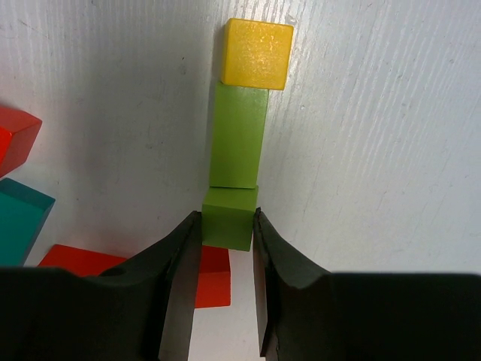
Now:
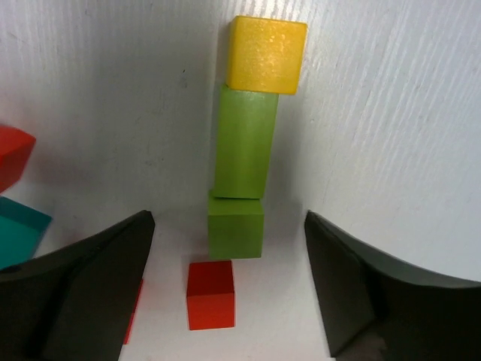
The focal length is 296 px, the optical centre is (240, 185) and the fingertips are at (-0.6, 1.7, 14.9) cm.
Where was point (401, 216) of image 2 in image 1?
[388, 200]
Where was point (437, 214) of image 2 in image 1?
[421, 199]
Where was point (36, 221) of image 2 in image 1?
[40, 202]
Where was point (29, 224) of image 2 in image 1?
[35, 204]
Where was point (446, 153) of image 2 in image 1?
[428, 139]
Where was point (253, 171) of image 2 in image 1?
[246, 162]
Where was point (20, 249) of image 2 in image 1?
[24, 227]
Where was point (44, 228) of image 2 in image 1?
[48, 208]
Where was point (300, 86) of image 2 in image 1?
[291, 75]
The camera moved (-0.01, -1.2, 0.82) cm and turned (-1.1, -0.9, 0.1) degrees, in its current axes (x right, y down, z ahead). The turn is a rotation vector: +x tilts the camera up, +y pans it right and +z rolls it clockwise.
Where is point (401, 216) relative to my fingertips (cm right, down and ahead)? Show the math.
Same point in image 1: (388, 200)
Lens distortion: small
With the camera's turn undone = (388, 200) rotated by (1.1, 0.9, -0.1) degrees = (394, 194)
Shift in y = 194 - 216 = -22 px
Pixels from centre = 194 - 185 = 9 px
Depth = (focal length * move down - pixels from centre * move ahead) / shift = (296 * (-1.2) - 9 * 0.82) / (-22) = (-355.2 - 7.38) / (-22) = -362.58 / (-22) = 16.5 cm
Right of the camera = (x - centre x) * depth / focal length = (401 - 240) * 16.5 / 296 = 9.0 cm
Down from the camera = (y - centre y) * depth / focal length = (216 - 185) * 16.5 / 296 = 1.7 cm
Offset = (right, down, depth) - fingertips = (9.0, 1.7, 16.5) - (-0.6, 1.7, 14.9) = (9.6, 0.0, 1.6) cm
Is that point where the fingertips would close? no
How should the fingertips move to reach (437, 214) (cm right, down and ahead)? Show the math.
Same point in image 1: (421, 199)
Lens distortion: small
With the camera's turn undone = (421, 199) rotated by (1.1, 0.9, -0.1) degrees = (427, 193)
Shift in y = 193 - 214 = -21 px
Pixels from centre = 193 - 185 = 8 px
Depth = (focal length * move down - pixels from centre * move ahead) / shift = (296 * (-1.2) - 8 * 0.82) / (-21) = (-355.2 - 6.56) / (-21) = -361.76 / (-21) = 17.2 cm
Right of the camera: about 11.6 cm
Down from the camera: about 1.8 cm
Offset = (right, down, depth) - fingertips = (11.6, 1.8, 17.2) - (-0.6, 1.7, 14.9) = (12.2, 0.1, 2.3) cm
Is that point where the fingertips would close? no
